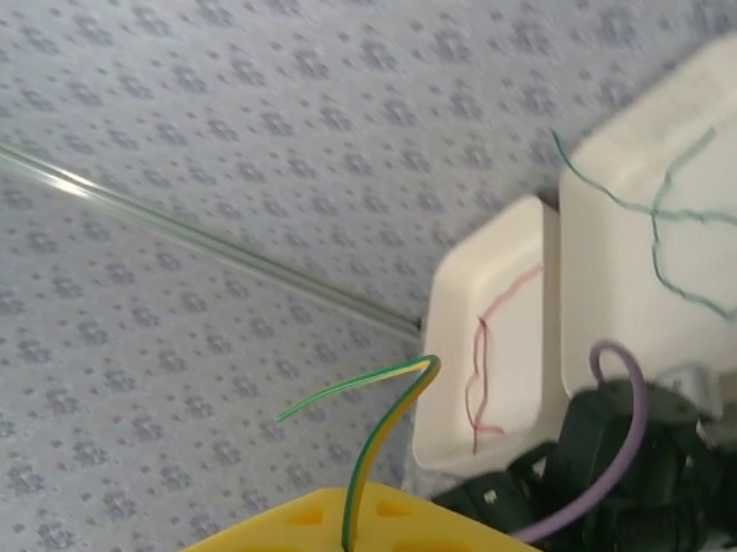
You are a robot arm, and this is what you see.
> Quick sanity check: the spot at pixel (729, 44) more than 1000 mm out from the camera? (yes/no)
No.
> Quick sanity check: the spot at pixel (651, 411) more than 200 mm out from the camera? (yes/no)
Yes.
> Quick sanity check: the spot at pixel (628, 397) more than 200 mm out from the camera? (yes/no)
Yes.
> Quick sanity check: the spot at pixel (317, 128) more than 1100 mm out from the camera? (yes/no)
No.
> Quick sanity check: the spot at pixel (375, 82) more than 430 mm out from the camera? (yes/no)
Yes.
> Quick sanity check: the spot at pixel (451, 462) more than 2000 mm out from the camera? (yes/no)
No.
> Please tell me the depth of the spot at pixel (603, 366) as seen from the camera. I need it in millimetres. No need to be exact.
~630 mm.
